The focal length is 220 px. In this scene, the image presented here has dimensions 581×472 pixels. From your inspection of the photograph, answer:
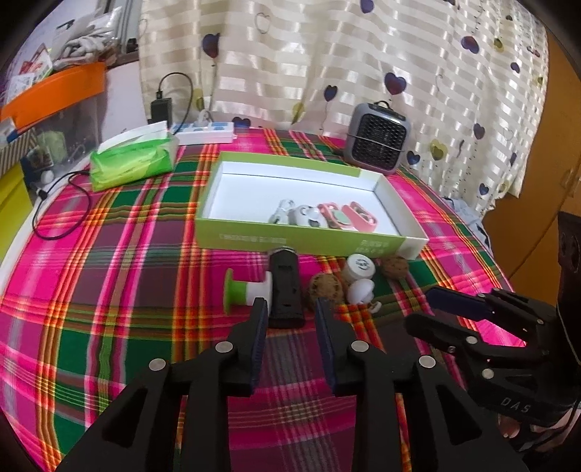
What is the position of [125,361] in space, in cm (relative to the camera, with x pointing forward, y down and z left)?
(11.0, 8.1, 11.7)

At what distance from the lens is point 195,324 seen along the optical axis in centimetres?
14.5

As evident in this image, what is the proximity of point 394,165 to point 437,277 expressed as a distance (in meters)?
0.254

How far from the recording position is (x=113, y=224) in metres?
0.193

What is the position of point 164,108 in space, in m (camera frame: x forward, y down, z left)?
(0.317, -0.263, 0.242)

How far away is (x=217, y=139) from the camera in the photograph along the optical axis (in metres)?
0.378

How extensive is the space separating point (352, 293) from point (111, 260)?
0.730ft

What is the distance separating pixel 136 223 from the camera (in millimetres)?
202

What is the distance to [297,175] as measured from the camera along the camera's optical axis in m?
0.307

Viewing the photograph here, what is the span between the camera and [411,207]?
0.339m

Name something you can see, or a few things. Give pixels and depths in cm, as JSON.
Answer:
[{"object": "wrinkled brown walnut", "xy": [326, 287], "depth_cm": 15.9}, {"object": "white mushroom-shaped knob", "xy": [360, 291], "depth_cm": 16.8}, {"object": "round white container", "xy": [360, 267], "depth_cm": 19.1}, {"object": "plaid-covered worktop", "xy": [109, 261], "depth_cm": 16.1}, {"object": "shallow green box", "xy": [309, 238], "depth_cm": 19.7}]

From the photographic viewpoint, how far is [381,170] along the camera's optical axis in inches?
15.61

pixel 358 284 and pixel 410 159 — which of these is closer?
pixel 358 284

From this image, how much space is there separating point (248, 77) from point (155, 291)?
45.3cm

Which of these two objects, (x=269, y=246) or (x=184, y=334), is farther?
(x=269, y=246)

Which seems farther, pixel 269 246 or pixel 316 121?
pixel 316 121

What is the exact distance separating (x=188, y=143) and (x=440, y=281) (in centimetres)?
46.7

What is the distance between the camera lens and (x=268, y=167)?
0.963 ft
